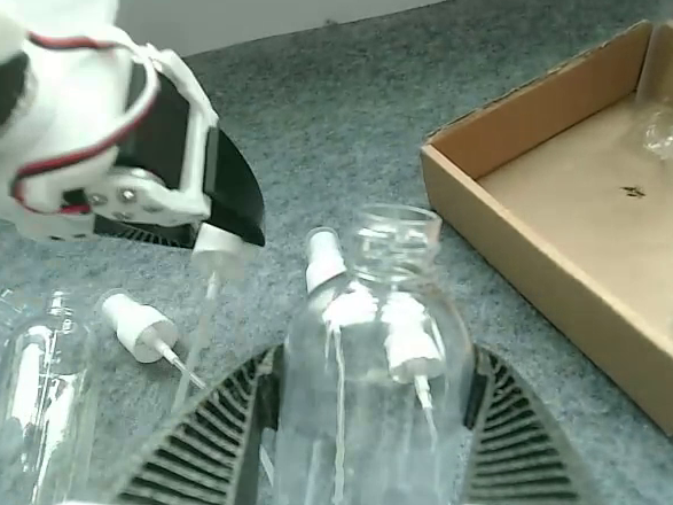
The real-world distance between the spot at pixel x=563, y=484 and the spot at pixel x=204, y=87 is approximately 386 millimetres.
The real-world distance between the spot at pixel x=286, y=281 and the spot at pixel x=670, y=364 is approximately 168 millimetres.
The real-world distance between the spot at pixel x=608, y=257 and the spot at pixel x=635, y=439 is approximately 82 millimetres.
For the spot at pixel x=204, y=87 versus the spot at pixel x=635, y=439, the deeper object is the spot at pixel x=204, y=87.
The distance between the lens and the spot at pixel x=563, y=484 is 80 millimetres.
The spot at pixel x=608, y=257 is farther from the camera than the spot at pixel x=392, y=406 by 127 millimetres.
